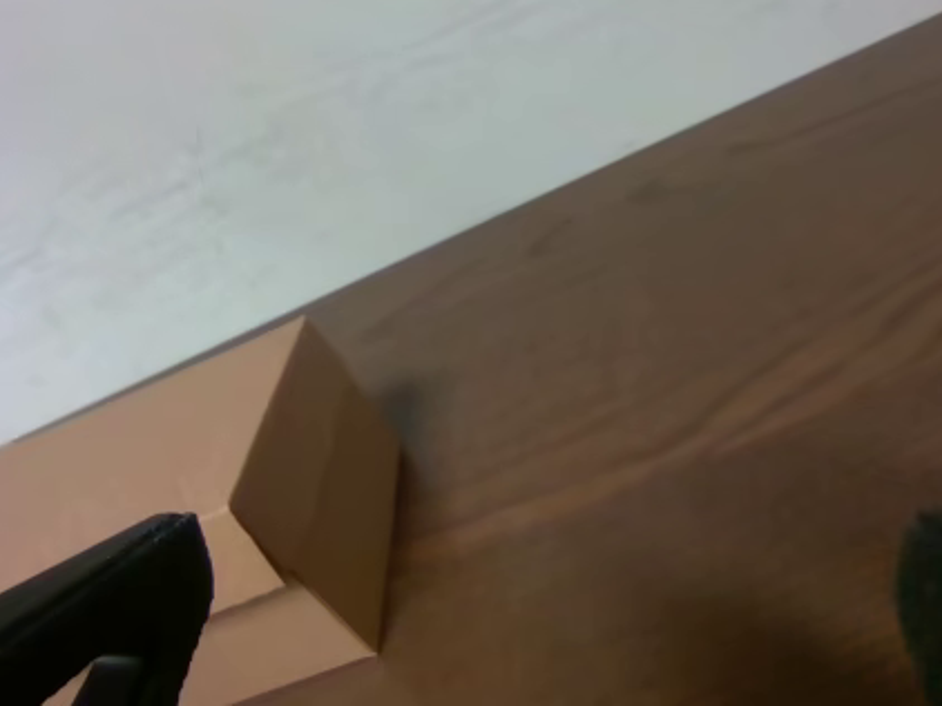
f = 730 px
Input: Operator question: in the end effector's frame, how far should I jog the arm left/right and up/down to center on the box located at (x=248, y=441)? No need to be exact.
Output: 12 centimeters left, 10 centimeters down
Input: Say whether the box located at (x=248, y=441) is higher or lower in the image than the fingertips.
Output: higher
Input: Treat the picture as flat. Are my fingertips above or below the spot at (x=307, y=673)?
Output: above
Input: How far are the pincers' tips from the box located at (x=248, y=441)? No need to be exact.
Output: 22 centimeters
